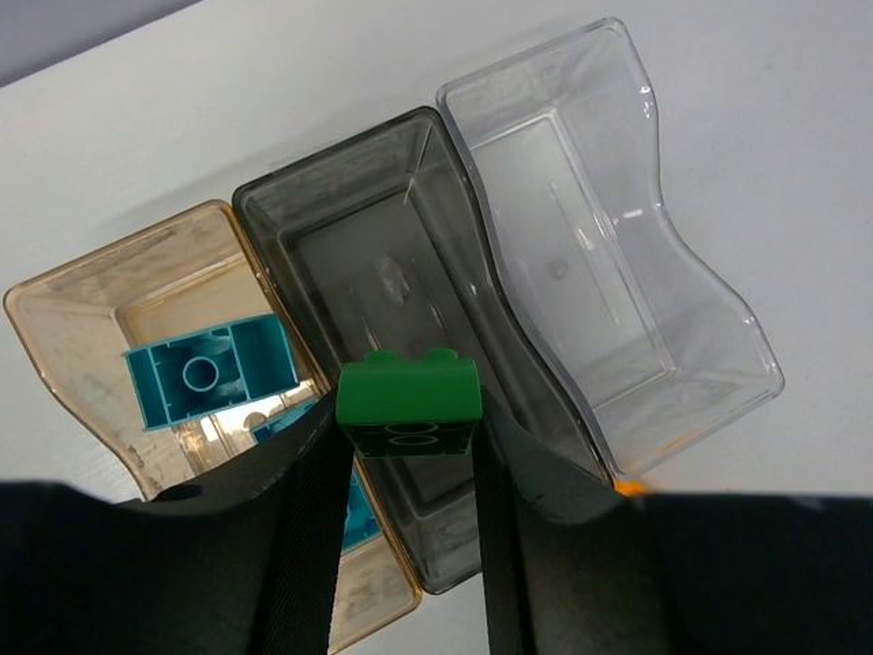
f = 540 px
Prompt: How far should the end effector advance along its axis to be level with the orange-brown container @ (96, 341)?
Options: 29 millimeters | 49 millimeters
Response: 49 millimeters

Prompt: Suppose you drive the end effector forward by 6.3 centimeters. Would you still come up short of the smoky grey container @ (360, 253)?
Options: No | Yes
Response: Yes

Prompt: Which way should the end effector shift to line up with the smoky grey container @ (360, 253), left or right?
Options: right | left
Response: left

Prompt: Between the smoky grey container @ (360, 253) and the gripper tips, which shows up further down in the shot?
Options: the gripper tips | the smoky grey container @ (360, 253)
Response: the gripper tips

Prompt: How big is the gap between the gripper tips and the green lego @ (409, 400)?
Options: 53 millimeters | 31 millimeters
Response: 31 millimeters

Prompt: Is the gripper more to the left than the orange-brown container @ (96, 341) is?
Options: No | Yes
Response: No

